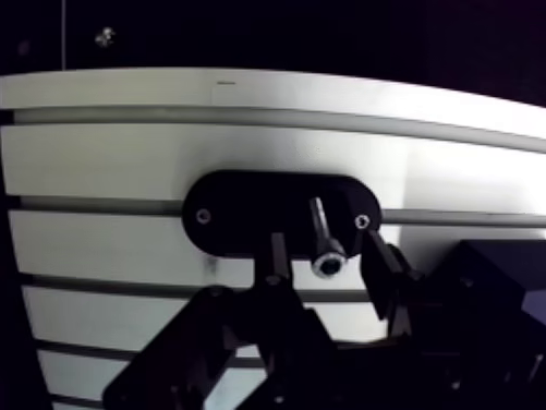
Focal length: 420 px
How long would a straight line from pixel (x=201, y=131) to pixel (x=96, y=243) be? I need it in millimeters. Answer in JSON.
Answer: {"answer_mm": 87}
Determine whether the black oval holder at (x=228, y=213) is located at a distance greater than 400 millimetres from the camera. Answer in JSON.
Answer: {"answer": false}
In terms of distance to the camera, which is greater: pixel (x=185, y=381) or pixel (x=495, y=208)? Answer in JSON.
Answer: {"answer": "pixel (x=495, y=208)"}
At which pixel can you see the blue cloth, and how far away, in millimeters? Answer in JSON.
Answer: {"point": null, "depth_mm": null}
